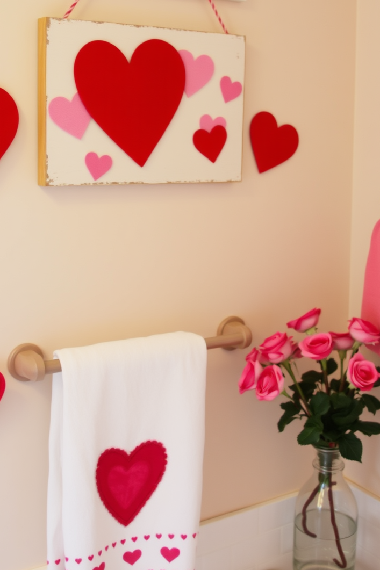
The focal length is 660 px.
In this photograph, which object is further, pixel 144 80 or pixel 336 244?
pixel 336 244

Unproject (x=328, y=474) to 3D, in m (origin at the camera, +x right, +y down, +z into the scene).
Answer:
(0.27, 0.36, 1.29)

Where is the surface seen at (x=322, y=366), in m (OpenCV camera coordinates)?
(0.25, 0.15, 1.26)

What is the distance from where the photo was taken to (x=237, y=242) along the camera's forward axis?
48.9 inches

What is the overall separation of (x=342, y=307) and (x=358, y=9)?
0.61 metres

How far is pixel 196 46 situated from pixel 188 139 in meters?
0.16

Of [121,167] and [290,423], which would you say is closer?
[121,167]

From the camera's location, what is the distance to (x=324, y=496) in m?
1.33

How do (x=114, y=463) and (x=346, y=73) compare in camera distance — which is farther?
(x=346, y=73)

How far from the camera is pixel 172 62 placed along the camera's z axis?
107cm

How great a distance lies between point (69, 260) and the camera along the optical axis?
3.49 feet

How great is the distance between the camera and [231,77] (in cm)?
114

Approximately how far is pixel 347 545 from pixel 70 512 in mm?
603

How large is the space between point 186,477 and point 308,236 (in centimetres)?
54

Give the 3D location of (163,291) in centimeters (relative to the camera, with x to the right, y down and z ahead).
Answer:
(-5, 1, 117)

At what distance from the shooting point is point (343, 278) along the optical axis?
1404 millimetres

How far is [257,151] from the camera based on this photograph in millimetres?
1224

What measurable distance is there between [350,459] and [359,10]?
2.86 feet

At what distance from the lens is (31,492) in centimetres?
110

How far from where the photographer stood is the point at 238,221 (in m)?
1.24

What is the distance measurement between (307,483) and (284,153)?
66 centimetres
